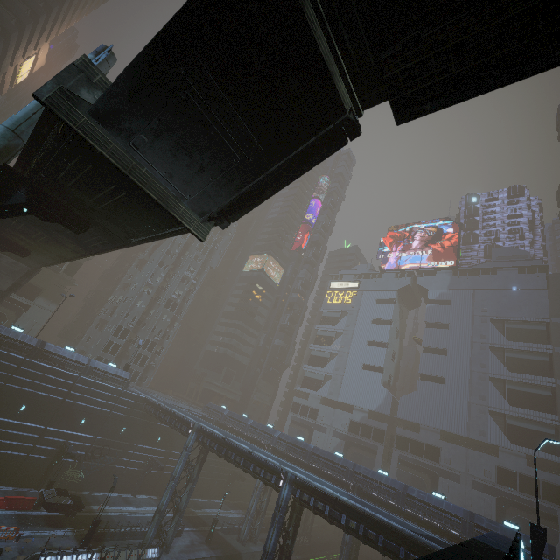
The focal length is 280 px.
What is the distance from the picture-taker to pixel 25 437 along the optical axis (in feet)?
101

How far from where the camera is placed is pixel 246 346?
251ft

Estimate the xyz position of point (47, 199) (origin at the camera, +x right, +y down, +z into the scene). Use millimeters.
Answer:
(-9840, -3391, 11859)

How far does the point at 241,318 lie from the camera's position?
75.5 meters

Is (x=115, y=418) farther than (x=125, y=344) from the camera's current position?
No

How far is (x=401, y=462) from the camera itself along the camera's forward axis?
173 feet

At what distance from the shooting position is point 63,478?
3338cm

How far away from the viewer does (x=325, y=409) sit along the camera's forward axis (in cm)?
6625

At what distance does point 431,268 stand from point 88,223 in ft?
244

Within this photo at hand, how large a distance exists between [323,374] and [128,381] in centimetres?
4731

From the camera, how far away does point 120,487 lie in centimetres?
3806

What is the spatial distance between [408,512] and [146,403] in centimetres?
3545

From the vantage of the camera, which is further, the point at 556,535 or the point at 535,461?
the point at 556,535

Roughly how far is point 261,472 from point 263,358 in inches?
2077

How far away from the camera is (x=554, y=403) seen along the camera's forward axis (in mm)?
47469

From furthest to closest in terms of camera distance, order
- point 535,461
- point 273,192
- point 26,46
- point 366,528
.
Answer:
point 26,46 > point 366,528 > point 535,461 > point 273,192

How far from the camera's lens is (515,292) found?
5753cm

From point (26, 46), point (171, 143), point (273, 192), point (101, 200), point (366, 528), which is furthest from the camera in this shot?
point (26, 46)

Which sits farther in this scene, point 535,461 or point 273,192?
point 535,461

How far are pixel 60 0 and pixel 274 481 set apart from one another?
3017 inches

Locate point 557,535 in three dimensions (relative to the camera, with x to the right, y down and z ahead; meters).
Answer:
(38.35, 35.33, 38.66)

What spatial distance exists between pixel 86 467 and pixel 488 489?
5918 cm

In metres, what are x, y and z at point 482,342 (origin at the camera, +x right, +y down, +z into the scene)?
(40.47, 12.50, 55.94)
